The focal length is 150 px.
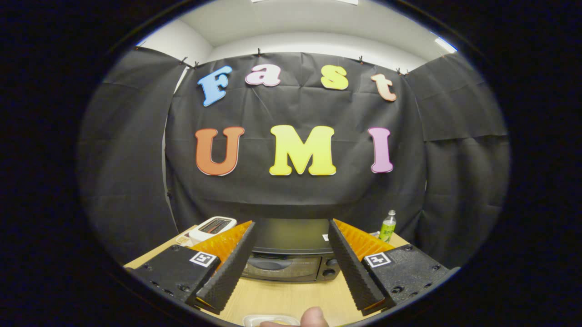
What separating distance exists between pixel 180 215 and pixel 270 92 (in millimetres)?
1069

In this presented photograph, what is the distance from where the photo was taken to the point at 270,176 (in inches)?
28.74

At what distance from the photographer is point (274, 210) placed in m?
0.711

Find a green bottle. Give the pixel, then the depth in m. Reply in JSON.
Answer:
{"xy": [388, 226], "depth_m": 0.451}

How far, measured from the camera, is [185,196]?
0.688m

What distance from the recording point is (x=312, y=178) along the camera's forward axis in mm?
735

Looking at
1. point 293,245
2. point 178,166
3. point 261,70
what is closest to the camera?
point 293,245

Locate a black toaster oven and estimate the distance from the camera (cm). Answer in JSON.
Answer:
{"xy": [291, 254], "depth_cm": 28.1}

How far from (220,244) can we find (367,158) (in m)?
0.797

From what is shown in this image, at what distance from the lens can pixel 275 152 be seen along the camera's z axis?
74.4 cm

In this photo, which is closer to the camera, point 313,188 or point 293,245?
point 293,245

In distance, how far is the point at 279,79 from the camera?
773mm

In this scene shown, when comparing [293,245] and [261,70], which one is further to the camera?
[261,70]

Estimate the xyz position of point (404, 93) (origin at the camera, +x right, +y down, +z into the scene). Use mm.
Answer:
(873, -657, 767)

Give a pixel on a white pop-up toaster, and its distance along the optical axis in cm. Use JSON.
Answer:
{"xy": [212, 228], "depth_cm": 42.7}

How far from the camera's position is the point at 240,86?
2.470ft

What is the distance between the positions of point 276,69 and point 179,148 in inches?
33.68

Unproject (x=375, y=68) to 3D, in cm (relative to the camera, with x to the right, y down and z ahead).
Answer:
(67.0, -93.2, 79.8)

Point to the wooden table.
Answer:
[291,297]

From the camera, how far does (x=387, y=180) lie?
29.00 inches

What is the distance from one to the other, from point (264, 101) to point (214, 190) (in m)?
0.650
